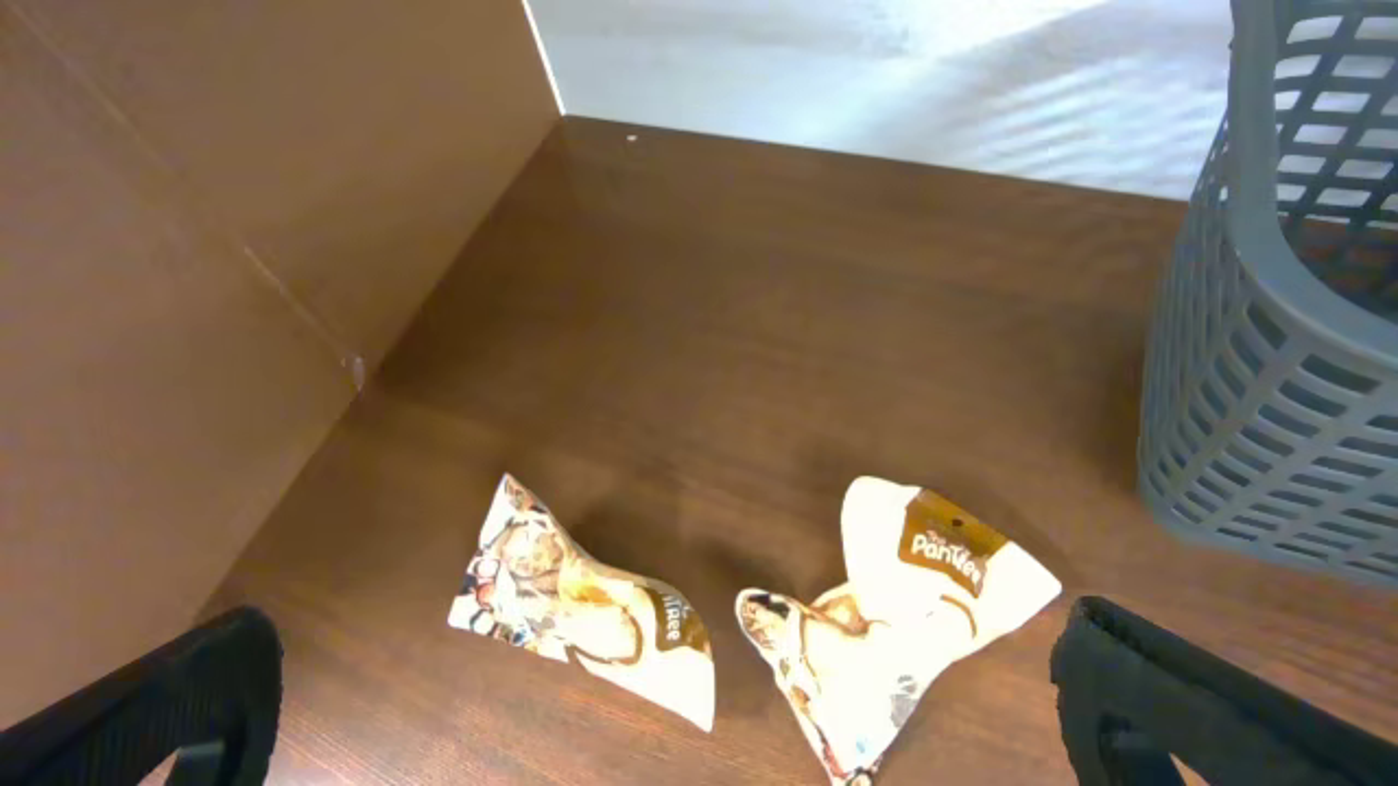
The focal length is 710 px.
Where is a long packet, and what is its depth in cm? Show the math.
Pixel: (599, 618)
Opposite edges: (479, 550), (709, 645)
Size in pixels = √((709 - 479)² + (645 - 550)²) = 249 px
Actual size ≈ 18.0 cm
Distance from the camera = focal length × actual size / size in pixels = 710 × 18.0 / 249 = 51.3 cm
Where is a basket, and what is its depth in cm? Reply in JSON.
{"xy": [1270, 407], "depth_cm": 33.7}
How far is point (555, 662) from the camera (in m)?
0.518
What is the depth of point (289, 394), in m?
0.617
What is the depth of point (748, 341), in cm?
64.9
